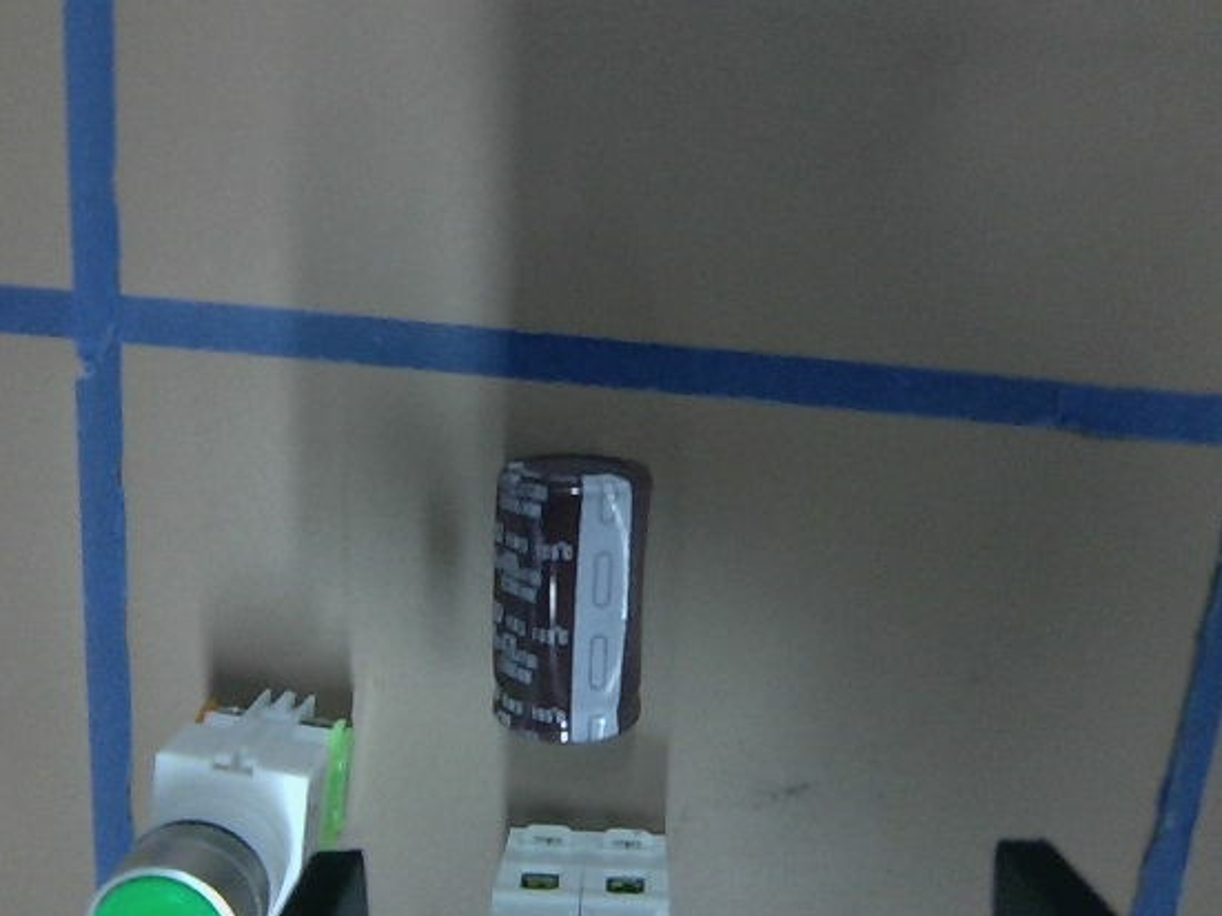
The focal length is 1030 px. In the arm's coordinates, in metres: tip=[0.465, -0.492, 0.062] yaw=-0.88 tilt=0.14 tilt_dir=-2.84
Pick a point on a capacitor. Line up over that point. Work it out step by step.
Capacitor: at (573, 513)
Spot straight below the gripper: (663, 691)
Offset right in the picture ≈ -0.017 m
Offset up in the picture ≈ 0.049 m
Picture right, in the arm's axes = (cos(yaw), sin(yaw)) = (cos(-0.88), sin(-0.88)) = (0.637, -0.771)
Picture up, in the arm's axes = (-sin(yaw), cos(yaw)) = (0.771, 0.637)
Move = offset right × picture right + offset up × picture up = -0.017 × (0.637, -0.771) + 0.049 × (0.771, 0.637) = (0.027, 0.044) m
New position = tip + move = (0.465, -0.492) + (0.027, 0.044) = (0.492, -0.448) m
Length of the move = √(0.027² + 0.044²) = 0.052 m
Lined up to begin with (within 0.02 m)? 0.052 ≥ 0.02, so no
